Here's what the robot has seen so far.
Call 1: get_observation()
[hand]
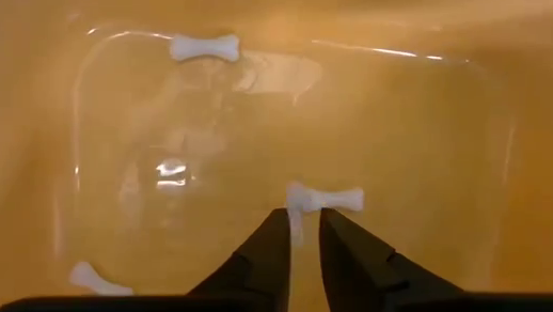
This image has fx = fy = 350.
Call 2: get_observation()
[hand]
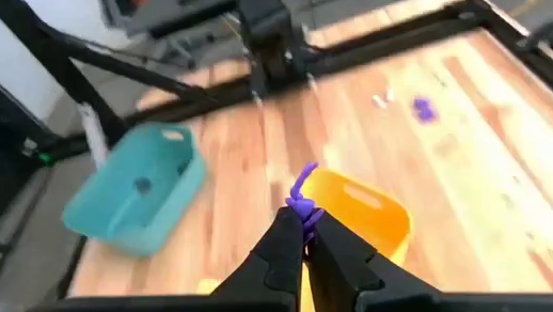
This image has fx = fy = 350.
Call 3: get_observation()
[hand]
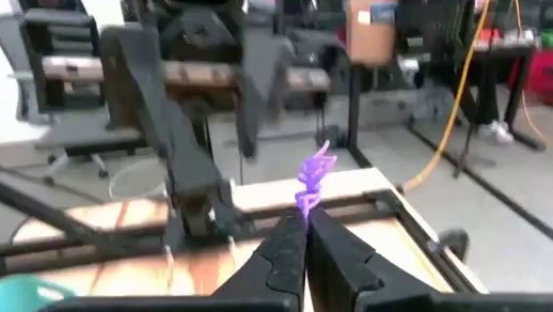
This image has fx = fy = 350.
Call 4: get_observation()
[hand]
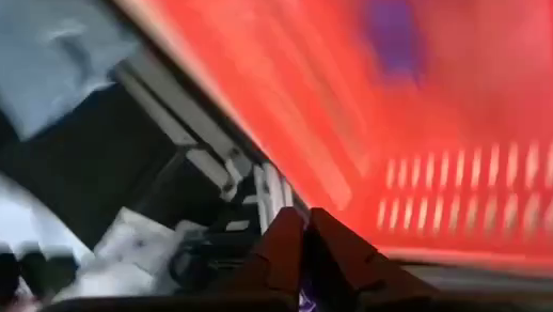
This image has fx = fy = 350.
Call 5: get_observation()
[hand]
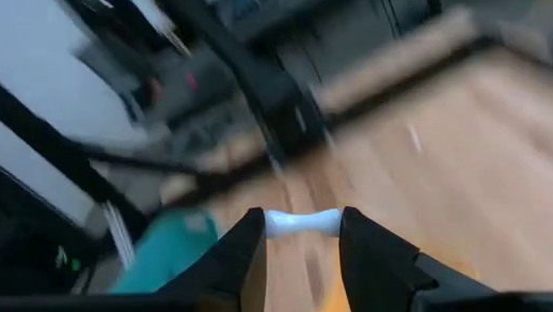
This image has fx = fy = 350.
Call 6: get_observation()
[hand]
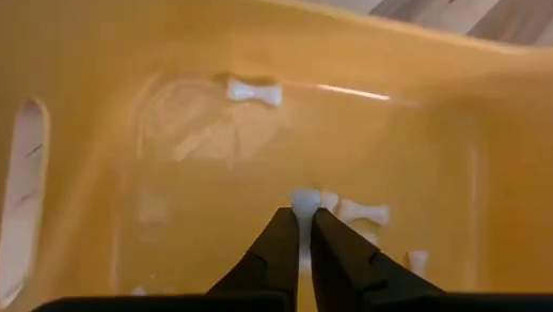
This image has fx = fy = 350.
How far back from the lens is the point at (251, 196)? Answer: About 14.9 cm.
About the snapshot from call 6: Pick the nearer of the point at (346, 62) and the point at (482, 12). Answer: The point at (346, 62).
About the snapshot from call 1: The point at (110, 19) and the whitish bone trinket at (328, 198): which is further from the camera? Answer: The whitish bone trinket at (328, 198).
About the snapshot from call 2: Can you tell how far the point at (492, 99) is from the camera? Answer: About 48.8 cm.
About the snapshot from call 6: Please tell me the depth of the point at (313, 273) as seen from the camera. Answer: About 9.3 cm.
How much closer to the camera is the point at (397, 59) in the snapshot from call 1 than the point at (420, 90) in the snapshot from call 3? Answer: 342.9 cm.
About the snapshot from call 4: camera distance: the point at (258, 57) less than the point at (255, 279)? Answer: No.
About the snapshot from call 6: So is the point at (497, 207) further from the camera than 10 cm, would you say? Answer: Yes.
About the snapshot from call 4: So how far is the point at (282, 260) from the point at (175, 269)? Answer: About 44.3 cm.
